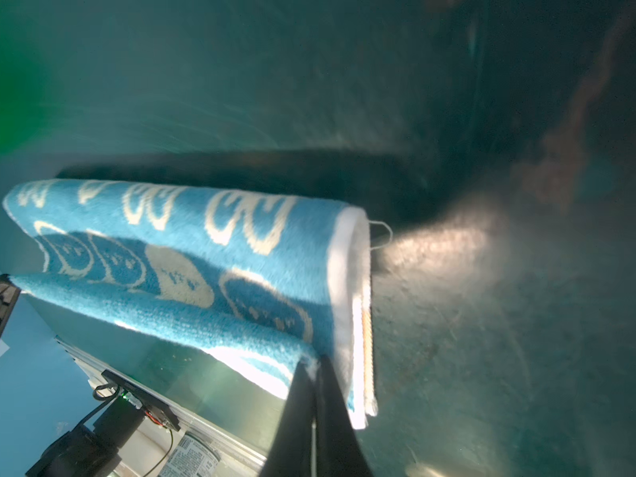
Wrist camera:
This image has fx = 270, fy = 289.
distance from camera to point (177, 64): 9.9 cm
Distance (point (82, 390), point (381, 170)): 96.6 cm
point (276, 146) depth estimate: 10.1 cm
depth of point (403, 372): 14.3 cm
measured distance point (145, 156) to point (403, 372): 17.1 cm
